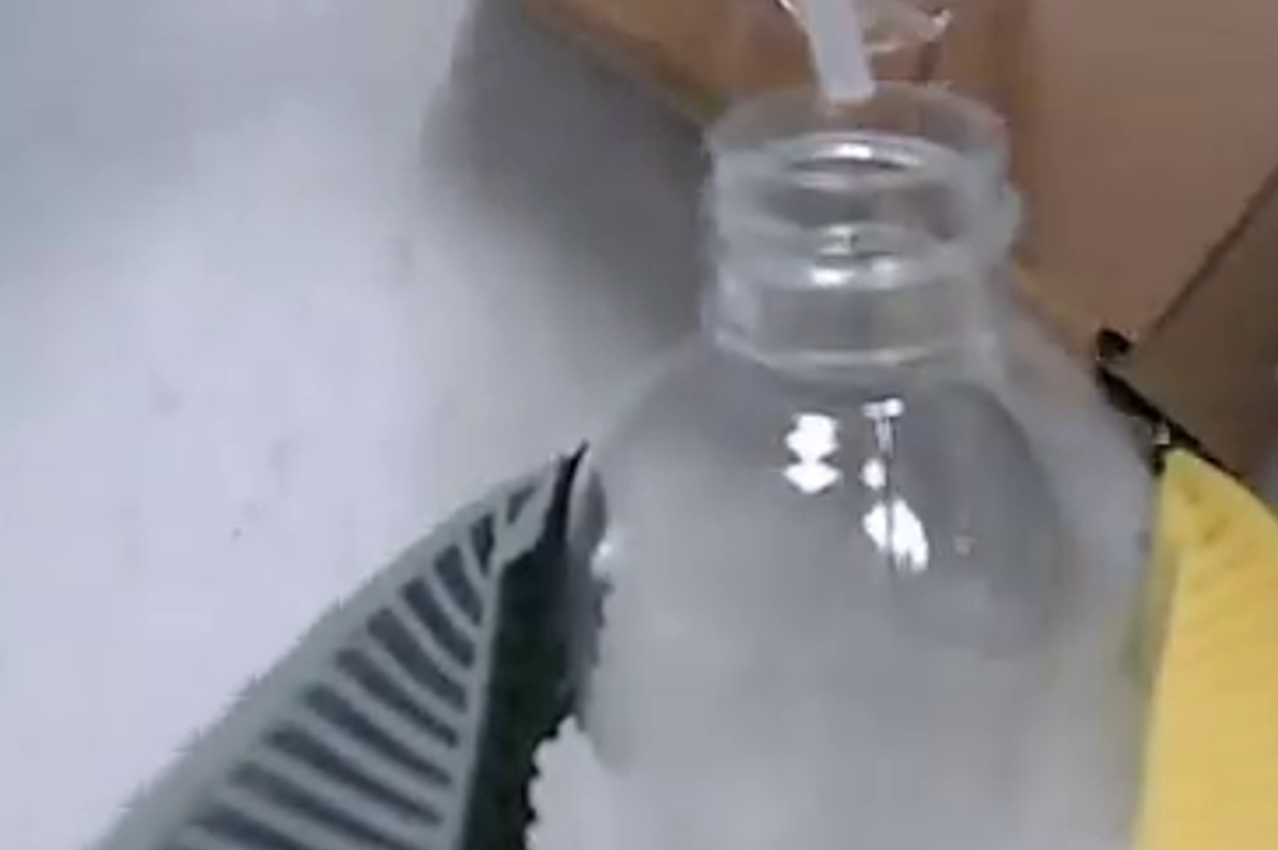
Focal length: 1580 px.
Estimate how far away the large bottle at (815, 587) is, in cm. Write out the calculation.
Real size ≈ 3.9 cm
Opposite edges: (605, 578), (1134, 601)
Apparent size = √((1134 − 605)² + (601 − 578)²) = 529 px
Depth = focal length × real size / apparent size = 1580 × 3.9 / 529 = 11.6 cm
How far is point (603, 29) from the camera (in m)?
0.203
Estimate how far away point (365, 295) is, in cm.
26.3
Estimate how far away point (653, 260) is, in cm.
23.3
